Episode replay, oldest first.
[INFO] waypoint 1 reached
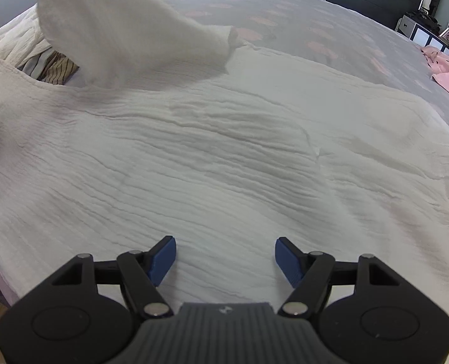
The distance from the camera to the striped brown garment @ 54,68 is 30.5 cm.
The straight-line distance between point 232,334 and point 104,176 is 20.0 cm.
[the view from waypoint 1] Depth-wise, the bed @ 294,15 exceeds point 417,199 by 41.9 cm.
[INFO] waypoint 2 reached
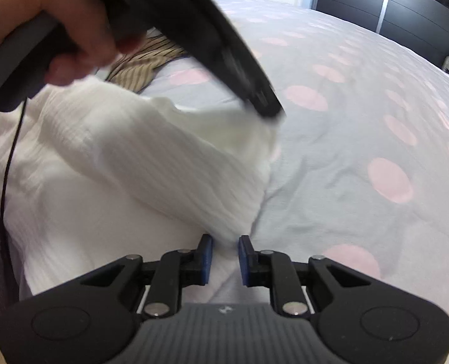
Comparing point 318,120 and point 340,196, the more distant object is point 318,120.
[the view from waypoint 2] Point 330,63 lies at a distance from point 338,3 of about 208.4 cm.
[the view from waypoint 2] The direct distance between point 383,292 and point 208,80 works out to 35.7 cm.
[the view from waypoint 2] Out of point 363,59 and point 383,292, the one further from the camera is point 363,59.
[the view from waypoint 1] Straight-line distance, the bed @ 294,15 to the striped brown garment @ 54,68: 71.5 cm.
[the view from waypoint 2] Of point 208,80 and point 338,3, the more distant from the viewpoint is point 338,3.
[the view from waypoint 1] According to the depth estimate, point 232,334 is 4.7 cm from the camera.
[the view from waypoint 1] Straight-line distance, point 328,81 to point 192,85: 22.7 cm.
